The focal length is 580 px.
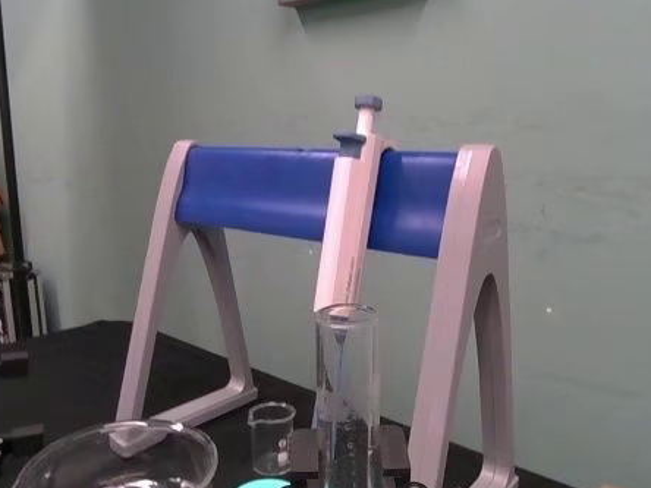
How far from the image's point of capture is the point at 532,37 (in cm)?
70.5

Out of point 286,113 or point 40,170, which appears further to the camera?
point 40,170

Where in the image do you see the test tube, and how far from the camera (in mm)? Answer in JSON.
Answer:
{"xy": [346, 424], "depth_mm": 153}

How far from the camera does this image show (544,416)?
76.6 cm

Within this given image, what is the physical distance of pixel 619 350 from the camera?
693 millimetres

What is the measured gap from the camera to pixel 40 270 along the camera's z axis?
1.705 m

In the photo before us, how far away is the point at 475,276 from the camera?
0.347 m

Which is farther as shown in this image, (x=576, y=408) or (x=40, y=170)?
(x=40, y=170)

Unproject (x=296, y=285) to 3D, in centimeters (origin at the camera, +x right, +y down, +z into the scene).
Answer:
(-5.1, 7.3, 102.0)

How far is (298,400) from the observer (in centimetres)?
62.6

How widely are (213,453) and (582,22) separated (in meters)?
0.630

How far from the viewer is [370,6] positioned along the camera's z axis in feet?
2.770

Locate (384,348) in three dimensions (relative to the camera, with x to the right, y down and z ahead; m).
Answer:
(0.093, 0.164, 0.915)

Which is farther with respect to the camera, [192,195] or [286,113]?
[286,113]

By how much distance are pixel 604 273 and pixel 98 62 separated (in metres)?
1.172

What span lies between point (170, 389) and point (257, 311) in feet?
1.471

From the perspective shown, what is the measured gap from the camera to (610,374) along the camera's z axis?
27.74 inches

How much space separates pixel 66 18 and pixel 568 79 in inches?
48.09
